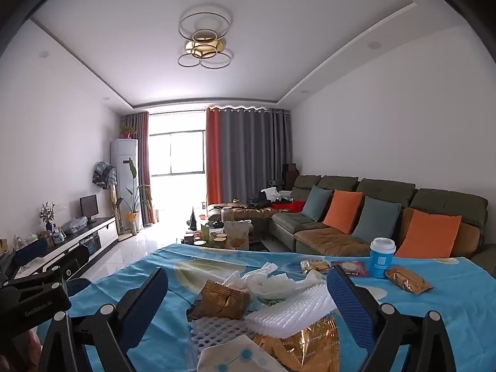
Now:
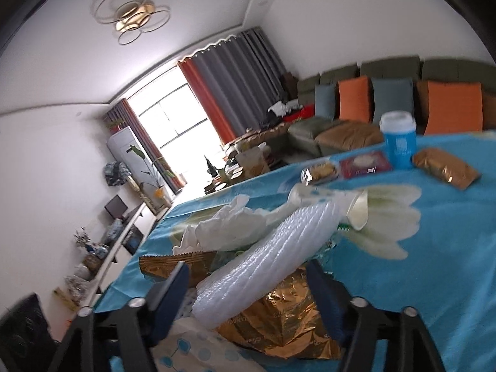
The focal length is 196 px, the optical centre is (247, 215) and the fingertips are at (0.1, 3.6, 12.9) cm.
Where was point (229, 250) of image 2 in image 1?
[265, 298]
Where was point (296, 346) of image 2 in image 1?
[312, 365]
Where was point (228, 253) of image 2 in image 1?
[263, 300]
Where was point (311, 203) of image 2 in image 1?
[324, 283]
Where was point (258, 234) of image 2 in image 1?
[287, 293]
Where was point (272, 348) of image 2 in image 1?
[295, 366]
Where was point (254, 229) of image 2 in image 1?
[287, 289]
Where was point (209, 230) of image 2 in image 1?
[256, 281]
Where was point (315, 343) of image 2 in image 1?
[323, 364]
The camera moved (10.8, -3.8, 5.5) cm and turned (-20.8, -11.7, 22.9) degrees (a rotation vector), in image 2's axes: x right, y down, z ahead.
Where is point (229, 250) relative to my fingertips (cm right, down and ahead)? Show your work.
Same point in image 1: (265, 298)
Lens distortion: small
With the camera's turn undone = (265, 298) rotated by (20.8, 11.7, -22.9) degrees = (320, 205)
Disparity in x = 320 - 229 = 91 px
Pixels from centre = 320 - 247 = 73 px
Depth = (focal length * move right - pixels from centre * move ahead) / disparity = (196 * 10.8 - 73 * 5.5) / 91 = (2116.8 - 401.5) / 91 = 1715.3 / 91 = 18.8 cm
Right of the camera = (x - centre x) * depth / focal length = (229 - 247) * 18.8 / 196 = -1.7 cm
Down from the camera = (y - centre y) * depth / focal length = (250 - 215) * 18.8 / 196 = 3.4 cm
Offset = (right, down, depth) - fingertips = (-1.7, 3.4, 18.8) - (0.1, 3.6, 12.9) = (-1.8, -0.2, 5.9) cm
Between the fingers? no
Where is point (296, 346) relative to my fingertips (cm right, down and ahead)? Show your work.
Same point in image 1: (312, 365)
Lens distortion: too large to triangulate
Depth by eye ~ 11.2 cm
Right of the camera ~ 3.5 cm
Down from the camera ~ 9.2 cm
Offset = (right, down, depth) - fingertips = (3.5, 9.2, 11.2) - (0.1, 3.6, 12.9) = (3.4, 5.6, -1.7) cm
Between the fingers? no
